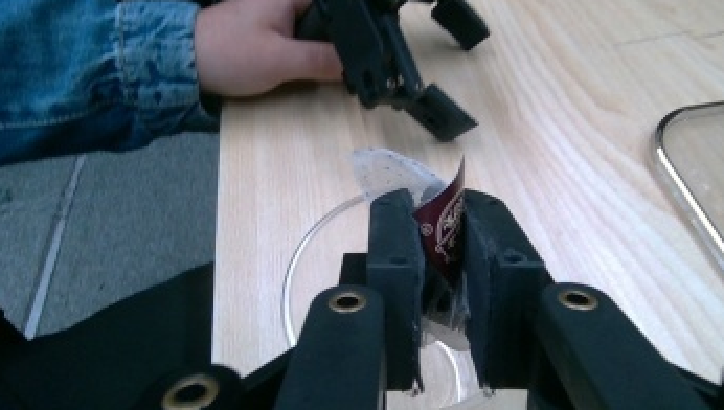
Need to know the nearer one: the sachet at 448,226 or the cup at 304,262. Going with the sachet.
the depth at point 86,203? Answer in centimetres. Approximately 114.5 cm.
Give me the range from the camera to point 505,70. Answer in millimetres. Looks like 314 mm.
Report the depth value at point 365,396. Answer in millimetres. Point 365,396 sits about 52 mm away.
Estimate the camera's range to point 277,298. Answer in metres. Estimated at 0.227 m.
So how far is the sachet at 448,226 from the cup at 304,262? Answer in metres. Approximately 0.153 m.
